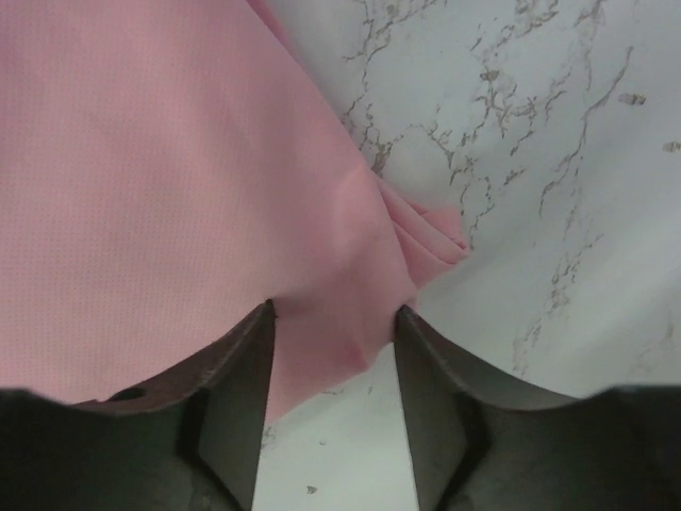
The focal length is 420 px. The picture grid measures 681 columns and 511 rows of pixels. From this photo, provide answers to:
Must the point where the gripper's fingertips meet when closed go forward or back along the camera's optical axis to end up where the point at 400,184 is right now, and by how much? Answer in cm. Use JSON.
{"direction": "forward", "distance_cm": 2.0}

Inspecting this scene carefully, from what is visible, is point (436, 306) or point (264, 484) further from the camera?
point (264, 484)

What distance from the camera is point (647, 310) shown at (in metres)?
0.184

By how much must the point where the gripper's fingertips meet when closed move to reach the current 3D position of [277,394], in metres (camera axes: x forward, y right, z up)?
(0.010, -0.022, -0.032)

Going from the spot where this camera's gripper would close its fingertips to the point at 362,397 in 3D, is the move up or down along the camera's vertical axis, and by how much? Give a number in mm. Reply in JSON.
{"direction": "down", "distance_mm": 45}

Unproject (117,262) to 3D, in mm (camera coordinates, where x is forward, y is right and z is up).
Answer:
(131, -70, -2)

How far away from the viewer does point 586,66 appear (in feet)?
0.520

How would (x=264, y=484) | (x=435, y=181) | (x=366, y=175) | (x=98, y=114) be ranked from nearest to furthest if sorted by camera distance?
(x=98, y=114) < (x=366, y=175) < (x=435, y=181) < (x=264, y=484)

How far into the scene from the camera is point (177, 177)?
0.128 metres

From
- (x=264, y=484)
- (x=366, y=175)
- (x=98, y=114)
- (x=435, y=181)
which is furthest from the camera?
(x=264, y=484)

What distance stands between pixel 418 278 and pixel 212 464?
110mm

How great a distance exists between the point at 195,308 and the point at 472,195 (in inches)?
4.57

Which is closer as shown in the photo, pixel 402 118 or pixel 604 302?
pixel 402 118

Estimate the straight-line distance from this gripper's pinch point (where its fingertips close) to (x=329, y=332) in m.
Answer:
0.012

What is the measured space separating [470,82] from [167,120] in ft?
0.366

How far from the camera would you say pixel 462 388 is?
7.6cm

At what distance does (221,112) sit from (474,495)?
0.115 metres

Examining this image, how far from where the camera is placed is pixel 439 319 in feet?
0.603

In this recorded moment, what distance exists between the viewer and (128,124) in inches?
4.75

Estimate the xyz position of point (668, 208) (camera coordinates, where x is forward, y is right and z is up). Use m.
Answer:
(0.172, 0.138, 0.020)

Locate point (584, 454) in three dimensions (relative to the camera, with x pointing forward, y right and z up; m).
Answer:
(0.039, 0.024, -0.019)

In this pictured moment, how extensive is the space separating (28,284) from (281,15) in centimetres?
12.6

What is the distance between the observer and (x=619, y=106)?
0.162m

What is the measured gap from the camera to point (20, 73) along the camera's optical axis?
113 mm

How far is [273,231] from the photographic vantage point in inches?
5.50

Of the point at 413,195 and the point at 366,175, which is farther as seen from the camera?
the point at 413,195

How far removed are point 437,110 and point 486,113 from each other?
0.064ft
